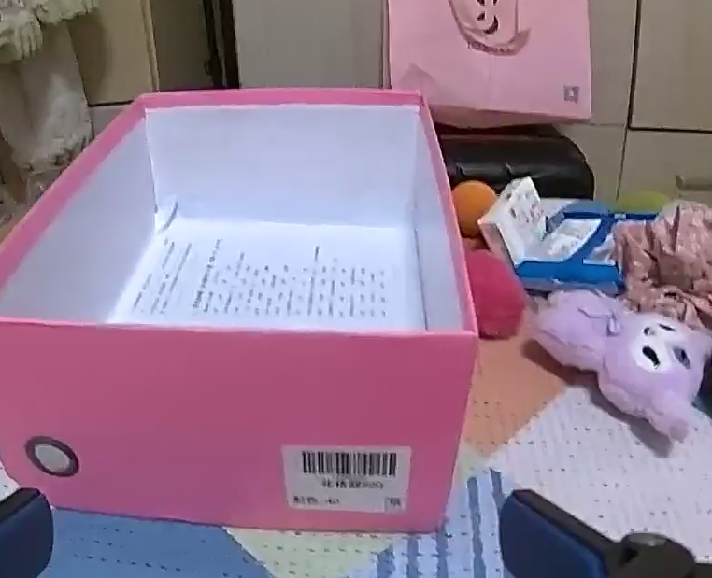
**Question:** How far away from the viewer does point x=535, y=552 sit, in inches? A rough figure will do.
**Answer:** 5in.

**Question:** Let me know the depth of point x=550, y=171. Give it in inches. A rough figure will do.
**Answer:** 41in.

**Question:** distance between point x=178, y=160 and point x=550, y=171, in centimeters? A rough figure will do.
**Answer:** 68cm.

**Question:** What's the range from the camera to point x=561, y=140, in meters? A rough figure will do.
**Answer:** 1.08m.

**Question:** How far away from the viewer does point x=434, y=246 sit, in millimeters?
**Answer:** 375mm.

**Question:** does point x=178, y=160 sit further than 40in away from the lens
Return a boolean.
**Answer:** False

